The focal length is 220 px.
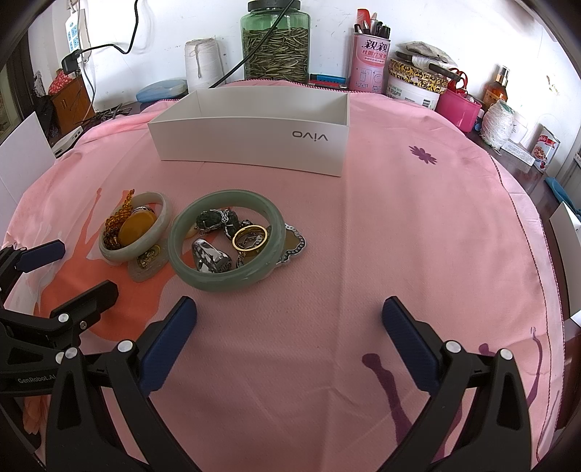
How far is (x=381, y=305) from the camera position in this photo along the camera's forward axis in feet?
0.369

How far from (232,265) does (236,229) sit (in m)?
0.022

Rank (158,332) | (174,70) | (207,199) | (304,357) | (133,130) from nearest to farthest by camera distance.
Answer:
(158,332) < (304,357) < (207,199) < (133,130) < (174,70)

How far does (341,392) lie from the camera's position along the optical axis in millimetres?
86

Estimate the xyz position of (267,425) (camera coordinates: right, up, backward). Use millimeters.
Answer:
(-10, -88, -77)

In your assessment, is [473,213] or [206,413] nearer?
[206,413]

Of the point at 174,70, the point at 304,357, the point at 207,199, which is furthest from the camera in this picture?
the point at 174,70

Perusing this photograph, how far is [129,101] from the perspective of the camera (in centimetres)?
39.8

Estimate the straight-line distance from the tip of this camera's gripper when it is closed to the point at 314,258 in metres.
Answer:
0.028

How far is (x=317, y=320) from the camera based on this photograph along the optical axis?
10.9 cm

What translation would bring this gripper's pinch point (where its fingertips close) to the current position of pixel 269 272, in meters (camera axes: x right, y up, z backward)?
(-0.012, 0.017, 0.004)

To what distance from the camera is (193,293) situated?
118 millimetres

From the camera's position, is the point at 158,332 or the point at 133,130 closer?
the point at 158,332

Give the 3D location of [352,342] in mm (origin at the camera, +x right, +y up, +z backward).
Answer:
(32, -53, -102)

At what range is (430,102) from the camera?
10.35 inches

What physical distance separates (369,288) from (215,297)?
0.087m

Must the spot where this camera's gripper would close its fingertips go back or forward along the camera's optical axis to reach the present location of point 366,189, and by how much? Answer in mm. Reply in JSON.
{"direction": "forward", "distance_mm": 37}

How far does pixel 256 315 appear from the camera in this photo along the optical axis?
0.111m

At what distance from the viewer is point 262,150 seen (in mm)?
171

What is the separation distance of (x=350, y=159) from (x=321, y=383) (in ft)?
0.583

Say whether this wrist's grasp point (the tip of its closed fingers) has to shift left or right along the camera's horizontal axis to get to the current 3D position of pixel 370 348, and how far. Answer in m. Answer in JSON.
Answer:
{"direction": "right", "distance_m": 0.041}

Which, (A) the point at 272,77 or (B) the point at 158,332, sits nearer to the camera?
(B) the point at 158,332

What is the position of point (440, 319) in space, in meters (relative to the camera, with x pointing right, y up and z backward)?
(0.091, -0.049, -0.104)

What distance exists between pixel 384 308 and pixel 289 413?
7.2 centimetres

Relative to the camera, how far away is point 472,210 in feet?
0.515

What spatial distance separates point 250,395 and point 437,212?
182mm

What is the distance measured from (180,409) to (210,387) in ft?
0.074
